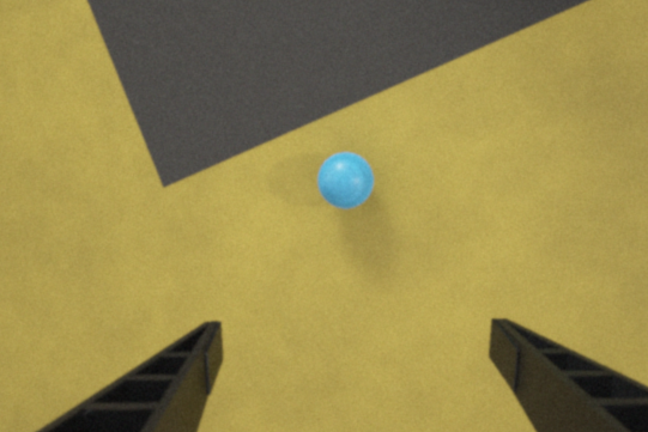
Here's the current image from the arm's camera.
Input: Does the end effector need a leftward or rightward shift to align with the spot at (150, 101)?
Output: left
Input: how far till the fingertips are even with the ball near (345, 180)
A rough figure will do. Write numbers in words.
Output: twenty-three centimetres
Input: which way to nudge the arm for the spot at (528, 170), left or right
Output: right
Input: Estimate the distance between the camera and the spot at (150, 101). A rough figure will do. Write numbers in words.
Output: forty-three centimetres
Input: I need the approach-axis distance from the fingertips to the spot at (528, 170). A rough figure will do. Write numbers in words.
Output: twenty-four centimetres
